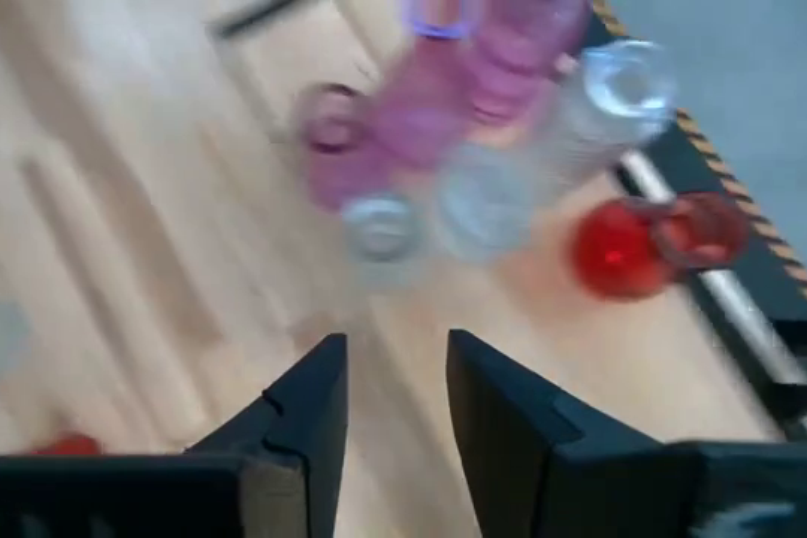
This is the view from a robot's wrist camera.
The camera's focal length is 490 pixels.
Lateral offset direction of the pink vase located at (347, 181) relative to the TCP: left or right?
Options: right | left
left
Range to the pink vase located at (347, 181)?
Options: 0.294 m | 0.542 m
0.294 m
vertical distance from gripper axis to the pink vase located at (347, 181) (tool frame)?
0.002 m up
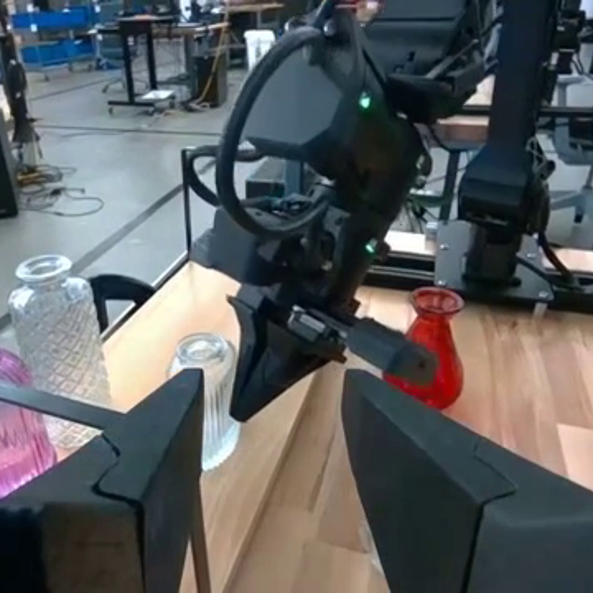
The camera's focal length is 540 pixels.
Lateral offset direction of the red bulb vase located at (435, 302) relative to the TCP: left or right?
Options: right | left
right
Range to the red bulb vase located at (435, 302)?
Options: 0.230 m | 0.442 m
0.442 m
